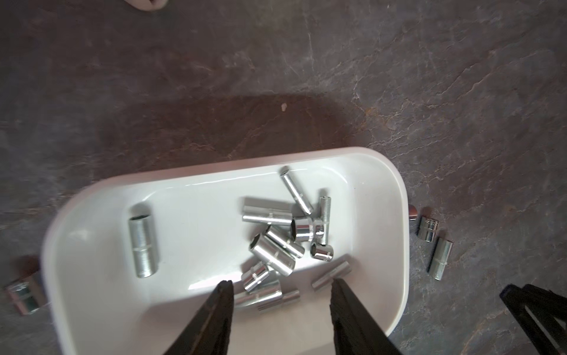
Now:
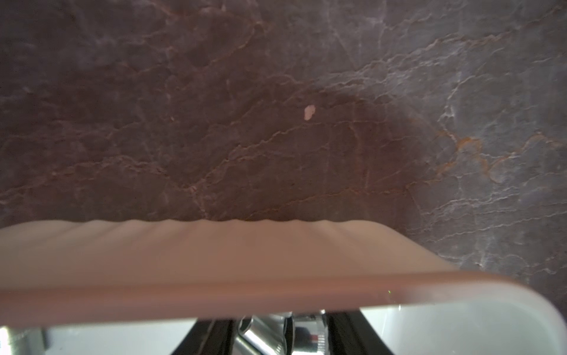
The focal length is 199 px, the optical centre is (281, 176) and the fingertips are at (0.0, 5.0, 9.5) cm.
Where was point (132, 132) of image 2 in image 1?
[196, 130]
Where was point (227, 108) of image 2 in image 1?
[242, 111]
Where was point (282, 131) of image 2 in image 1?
[271, 119]
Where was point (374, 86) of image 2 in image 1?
[314, 89]
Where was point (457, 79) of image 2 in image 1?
[356, 79]
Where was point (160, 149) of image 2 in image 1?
[211, 137]
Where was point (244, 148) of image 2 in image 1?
[253, 130]
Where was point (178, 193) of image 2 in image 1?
[222, 159]
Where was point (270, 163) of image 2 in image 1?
[268, 136]
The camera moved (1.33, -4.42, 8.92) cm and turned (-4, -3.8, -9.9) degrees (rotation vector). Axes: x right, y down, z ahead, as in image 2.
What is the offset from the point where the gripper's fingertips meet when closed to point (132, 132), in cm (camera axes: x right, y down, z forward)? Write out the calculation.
Same point in image 1: (196, 130)
Lens distortion: small
Corrected for the turn = (196, 130) rotated by (4, 3.8, 9.9) degrees = (220, 104)
Shift in x = 220 - 132 = 88 px
Pixels from centre = 220 - 281 = -61 px
Depth = (focal length * move right - pixels from centre * move ahead) / shift = (199 * 1.33 - (-61) * 8.92) / 88 = (264.67 - (-544.12)) / 88 = 808.79 / 88 = 9.2 cm
Right of the camera = (x - centre x) * depth / focal length = (132 - 281) * 9.2 / 199 = -6.9 cm
Down from the camera = (y - centre y) * depth / focal length = (132 - 176) * 9.2 / 199 = -2.0 cm
From the fingertips = (right, down, depth) - fingertips = (-6.9, -2.0, 9.2) - (0.0, 5.0, 9.5) = (-6.9, -7.0, -0.3) cm
Between the fingers? no
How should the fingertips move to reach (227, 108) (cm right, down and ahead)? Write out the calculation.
Same point in image 1: (242, 111)
Lens distortion: small
Corrected for the turn = (242, 111) rotated by (4, 3.8, 9.9) degrees = (268, 91)
Shift in x = 268 - 227 = 41 px
Pixels from centre = 268 - 281 = -13 px
Depth = (focal length * move right - pixels from centre * move ahead) / shift = (199 * 1.33 - (-13) * 8.92) / 41 = (264.67 - (-115.96)) / 41 = 380.63 / 41 = 9.3 cm
Right of the camera ≈ -2.5 cm
Down from the camera ≈ -3.0 cm
From the fingertips = (right, down, depth) - fingertips = (-2.5, -3.0, 9.3) - (0.0, 5.0, 9.5) = (-2.5, -8.0, -0.2) cm
Between the fingers? no
